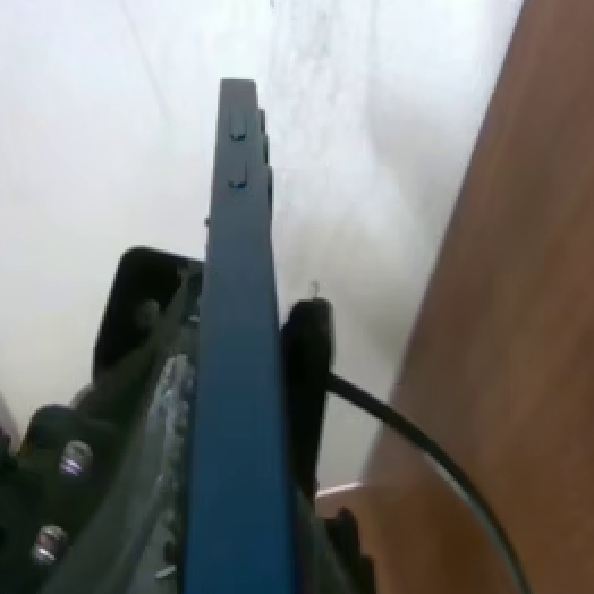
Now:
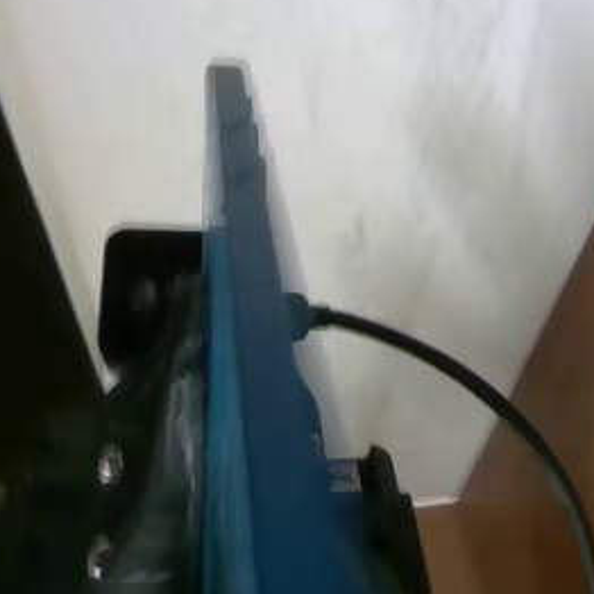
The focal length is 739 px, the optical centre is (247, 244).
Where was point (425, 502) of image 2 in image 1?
[333, 492]
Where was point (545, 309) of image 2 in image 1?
[420, 294]
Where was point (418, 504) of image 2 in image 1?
[326, 495]
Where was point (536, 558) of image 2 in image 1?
[432, 535]
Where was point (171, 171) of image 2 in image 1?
[31, 179]
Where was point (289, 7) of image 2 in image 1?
[129, 11]
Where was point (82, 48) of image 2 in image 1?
out of view
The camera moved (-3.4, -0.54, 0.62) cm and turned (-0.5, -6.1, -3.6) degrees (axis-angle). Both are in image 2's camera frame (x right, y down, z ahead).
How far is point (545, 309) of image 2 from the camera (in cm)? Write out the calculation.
Same point in image 1: (420, 294)
Lens distortion: small
Corrected for the turn = (420, 294) rotated by (0.5, 6.1, 3.6) degrees = (502, 303)
Disparity in x = 502 − 545 = -43 px
Pixels from centre = 502 − 247 = 255 px
Depth = (focal length × move right − pixels from centre × move ahead) / disparity = (739 × (-3.4) − 255 × 0.62) / (-43) = (-2512.6 − 158.1) / (-43) = -2670.7 / (-43) = 62.1 cm
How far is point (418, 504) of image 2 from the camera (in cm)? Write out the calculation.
Same point in image 1: (326, 495)
Lens distortion: small
Corrected for the turn = (326, 495) rotated by (0.5, 6.1, 3.6) degrees = (390, 499)
Disparity in x = 390 − 418 = -28 px
Pixels from centre = 390 − 247 = 143 px
Depth = (focal length × move right − pixels from centre × move ahead) / disparity = (739 × (-3.4) − 143 × 0.62) / (-28) = (-2512.6 − 88.66) / (-28) = -2601.26 / (-28) = 92.9 cm
